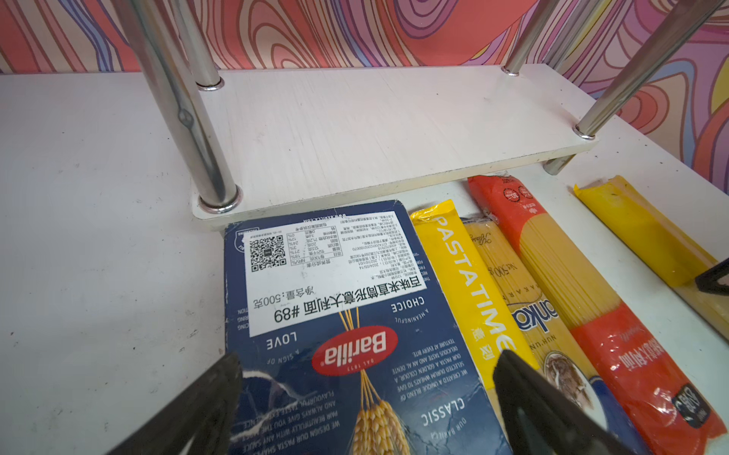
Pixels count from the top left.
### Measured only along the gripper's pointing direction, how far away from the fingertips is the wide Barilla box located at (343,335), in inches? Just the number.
1.8

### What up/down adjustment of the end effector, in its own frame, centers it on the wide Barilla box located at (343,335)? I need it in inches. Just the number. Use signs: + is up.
-1.5

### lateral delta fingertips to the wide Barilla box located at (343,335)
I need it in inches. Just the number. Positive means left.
0.6

